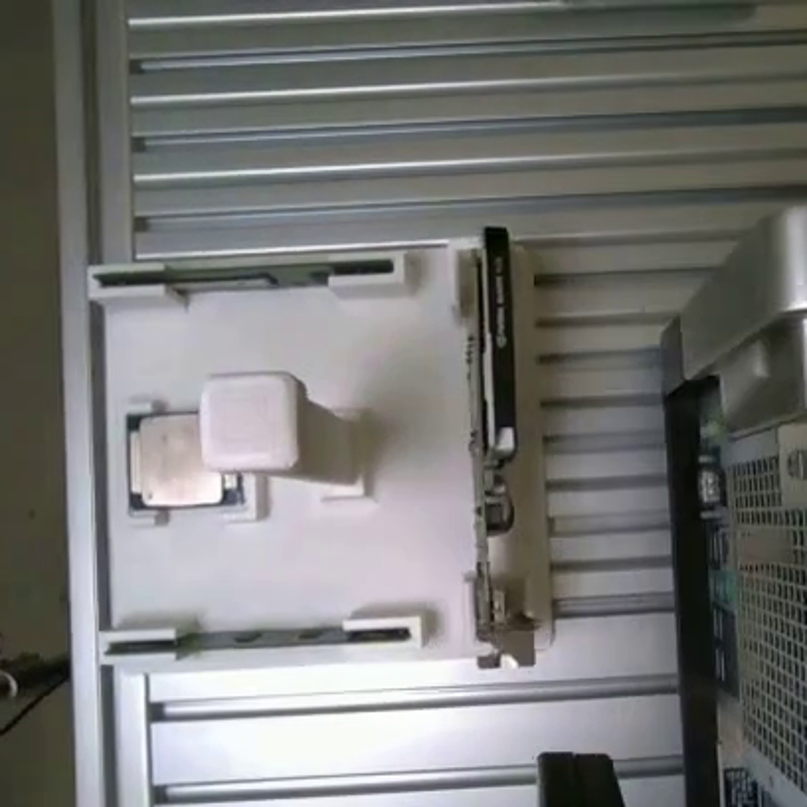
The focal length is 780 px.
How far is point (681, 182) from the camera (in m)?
0.386
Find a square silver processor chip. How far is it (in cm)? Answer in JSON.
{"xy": [169, 473], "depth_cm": 35.7}
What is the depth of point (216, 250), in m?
0.384
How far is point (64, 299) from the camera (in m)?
0.381
